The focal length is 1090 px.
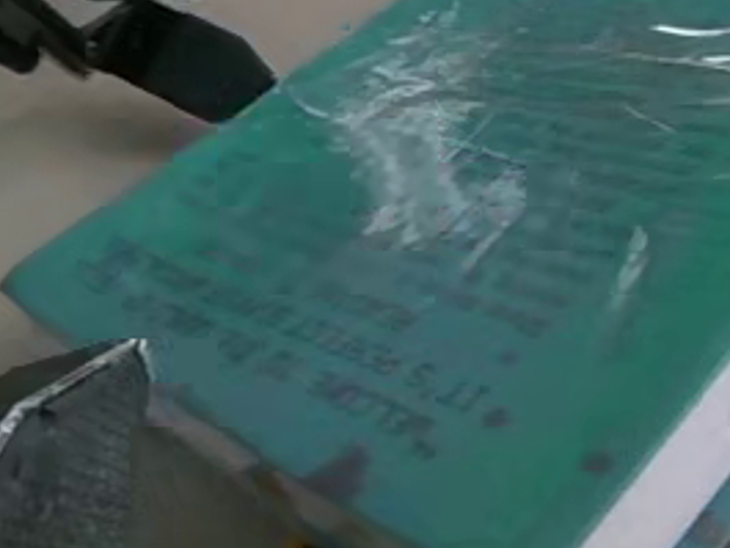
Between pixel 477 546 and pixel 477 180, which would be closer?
pixel 477 546

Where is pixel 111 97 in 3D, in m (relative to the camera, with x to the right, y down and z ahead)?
(-0.087, -0.061, 0.379)

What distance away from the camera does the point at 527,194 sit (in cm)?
20.7

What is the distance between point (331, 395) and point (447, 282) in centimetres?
3.0

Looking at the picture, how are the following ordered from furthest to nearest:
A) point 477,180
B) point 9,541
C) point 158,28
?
point 158,28
point 477,180
point 9,541

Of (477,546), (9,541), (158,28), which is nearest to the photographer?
(9,541)

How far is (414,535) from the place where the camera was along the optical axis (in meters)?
0.157

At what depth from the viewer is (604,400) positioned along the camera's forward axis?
0.163 metres

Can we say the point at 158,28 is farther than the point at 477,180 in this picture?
Yes

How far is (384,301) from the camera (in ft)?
0.653

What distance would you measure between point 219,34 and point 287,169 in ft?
0.363

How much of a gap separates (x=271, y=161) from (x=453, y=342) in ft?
0.274

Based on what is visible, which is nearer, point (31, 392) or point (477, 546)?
point (31, 392)

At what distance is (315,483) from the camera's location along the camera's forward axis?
6.79 inches

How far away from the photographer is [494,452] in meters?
0.163

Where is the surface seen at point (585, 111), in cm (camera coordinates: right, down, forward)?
(4.6, -3.4, 22.2)

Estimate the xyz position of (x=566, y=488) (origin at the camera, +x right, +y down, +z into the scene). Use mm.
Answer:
(29, 31, 154)

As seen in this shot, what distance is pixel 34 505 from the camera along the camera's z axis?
0.254 ft

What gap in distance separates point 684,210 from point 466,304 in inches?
1.64

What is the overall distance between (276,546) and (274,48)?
0.625 ft

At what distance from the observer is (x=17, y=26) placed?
1.093 feet

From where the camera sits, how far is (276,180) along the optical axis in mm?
243

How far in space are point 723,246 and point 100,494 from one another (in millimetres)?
123
